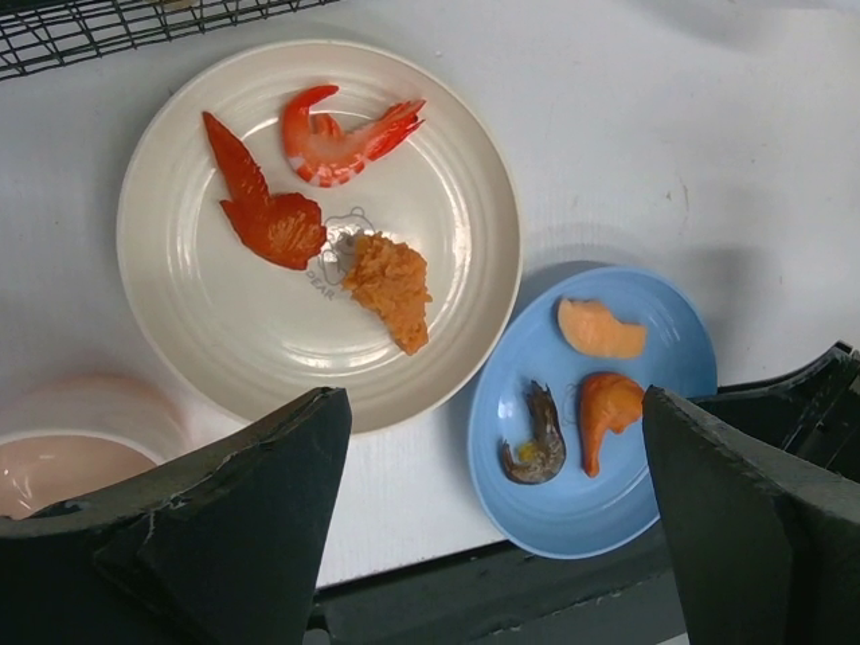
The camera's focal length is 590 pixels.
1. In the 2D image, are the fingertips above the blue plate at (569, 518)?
Yes.
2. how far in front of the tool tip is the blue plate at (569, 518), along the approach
Something like 0.078 m.
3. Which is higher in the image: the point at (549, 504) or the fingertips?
The fingertips are higher in the image.
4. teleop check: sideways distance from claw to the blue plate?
0.049 m right to line up with the blue plate.
